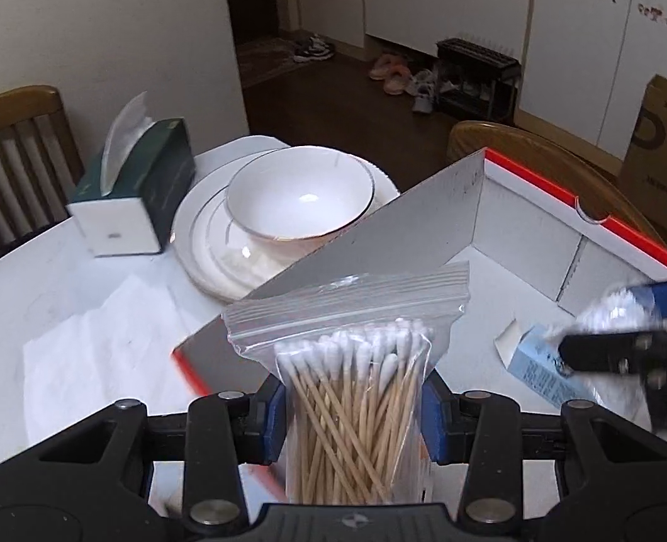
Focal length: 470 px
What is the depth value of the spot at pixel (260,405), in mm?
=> 112 mm or so.
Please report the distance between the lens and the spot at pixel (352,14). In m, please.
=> Roughly 2.405 m from the viewpoint.
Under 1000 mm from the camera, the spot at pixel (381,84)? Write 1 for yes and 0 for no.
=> 0
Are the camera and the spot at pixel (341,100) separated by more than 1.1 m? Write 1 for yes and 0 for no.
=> 1
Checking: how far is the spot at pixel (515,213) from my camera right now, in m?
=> The depth is 0.364 m.
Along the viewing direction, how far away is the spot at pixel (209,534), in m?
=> It's roughly 0.057 m from the lens.
